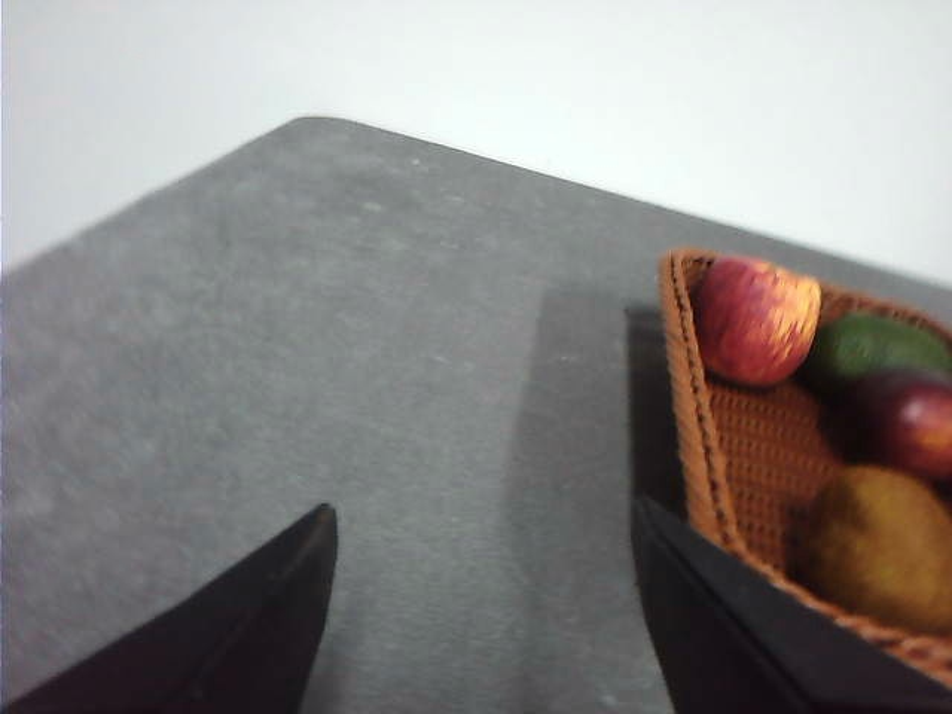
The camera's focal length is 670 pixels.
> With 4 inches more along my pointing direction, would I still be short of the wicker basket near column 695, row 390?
Yes.
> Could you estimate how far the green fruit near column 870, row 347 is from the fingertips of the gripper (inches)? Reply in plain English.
The green fruit near column 870, row 347 is located 13.5 inches from the end effector's fingertips.
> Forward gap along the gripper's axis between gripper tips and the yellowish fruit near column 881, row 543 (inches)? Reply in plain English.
The forward distance from the fingertips along the approach axis to the yellowish fruit near column 881, row 543 is 4.3 inches.
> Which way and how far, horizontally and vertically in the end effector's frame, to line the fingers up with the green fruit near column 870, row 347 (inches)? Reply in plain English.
In the gripper's frame, pointing the fingers straight at the green fruit near column 870, row 347 calls for a shift of 8.6 inches to the right and 2.3 inches down.
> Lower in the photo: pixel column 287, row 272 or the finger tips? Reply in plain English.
In the photo, the finger tips appear lower than pixel column 287, row 272.
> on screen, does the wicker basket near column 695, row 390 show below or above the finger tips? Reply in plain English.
The wicker basket near column 695, row 390 appears above the finger tips in the camera image.
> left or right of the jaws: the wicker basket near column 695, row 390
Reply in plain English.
For alignment with the wicker basket near column 695, row 390, the direction of travel is right.
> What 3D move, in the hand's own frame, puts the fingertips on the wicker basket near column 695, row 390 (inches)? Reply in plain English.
The fingertips will meet the wicker basket near column 695, row 390 after a gripper-frame move of 3.6 inches to the right, 1.9 inches down and 6.8 inches forward.
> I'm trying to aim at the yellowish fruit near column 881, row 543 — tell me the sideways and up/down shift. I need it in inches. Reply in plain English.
To point right at the yellowish fruit near column 881, row 543, I need to shift 5.8 inches to the right and 3.3 inches down.
